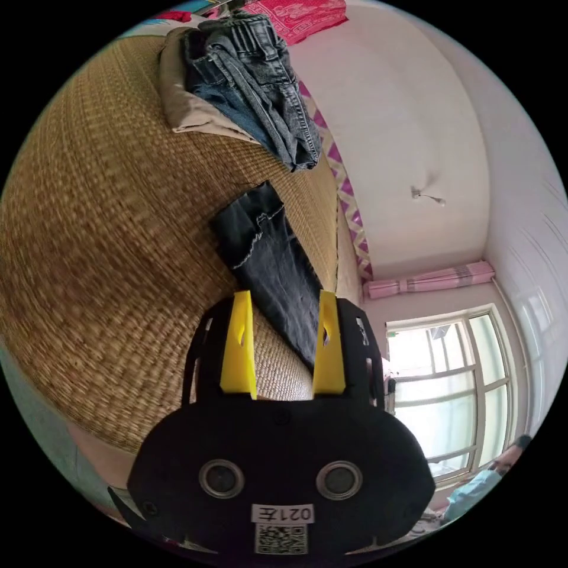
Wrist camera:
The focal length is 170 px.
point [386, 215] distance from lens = 174 centimeters.
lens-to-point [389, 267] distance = 231 centimeters.
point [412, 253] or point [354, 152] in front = Point [354, 152].
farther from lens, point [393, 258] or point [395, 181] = Point [393, 258].
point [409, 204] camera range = 155 centimeters.
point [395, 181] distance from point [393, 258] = 115 centimeters.
